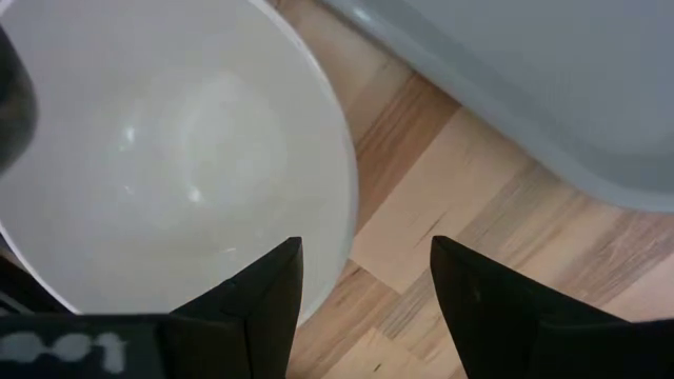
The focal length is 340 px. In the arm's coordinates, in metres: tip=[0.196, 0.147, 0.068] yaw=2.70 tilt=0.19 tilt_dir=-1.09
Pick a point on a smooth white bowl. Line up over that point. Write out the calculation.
Smooth white bowl: at (185, 164)
Going straight down, the gripper lands at: (381, 192)
Offset right in the picture ~ -0.116 m
Offset up in the picture ~ 0.014 m
Picture right, in the arm's axes = (cos(yaw), sin(yaw)) = (cos(2.70), sin(2.70)) = (-0.904, 0.427)
Picture up, in the arm's axes = (-sin(yaw), cos(yaw)) = (-0.427, -0.904)
Move = offset right * picture right + offset up * picture up = -0.116 * (-0.904, 0.427) + 0.014 * (-0.427, -0.904) = (0.099, -0.062) m
Goal = tip + move = (0.196, 0.147) + (0.099, -0.062) = (0.295, 0.085) m
Length of the move = sqrt(0.099**2 + (-0.062)**2) = 0.117 m
Lined up before moving (within 0.02 m)? 0.117 >= 0.02, so no
